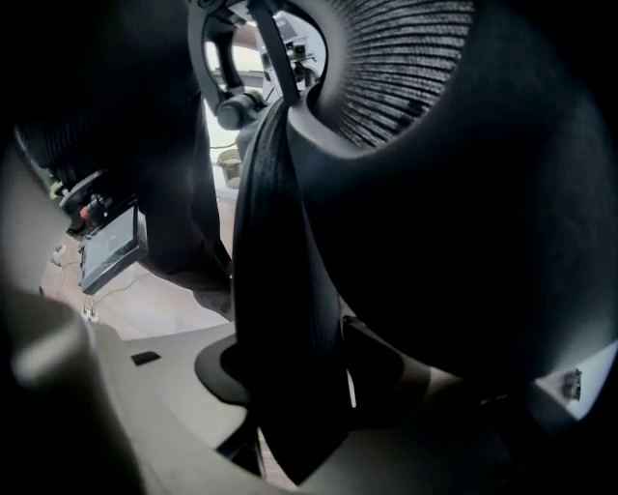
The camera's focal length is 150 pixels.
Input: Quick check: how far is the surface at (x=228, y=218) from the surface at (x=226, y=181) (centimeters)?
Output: ~32.8 centimeters
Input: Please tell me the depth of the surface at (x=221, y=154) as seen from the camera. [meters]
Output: ~0.994 meters
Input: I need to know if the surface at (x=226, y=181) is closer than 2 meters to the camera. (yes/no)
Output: yes
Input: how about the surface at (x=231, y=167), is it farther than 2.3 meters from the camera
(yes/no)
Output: no
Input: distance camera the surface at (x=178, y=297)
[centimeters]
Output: ~75.3 centimeters
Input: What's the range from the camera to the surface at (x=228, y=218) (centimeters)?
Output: ~113.2 centimeters
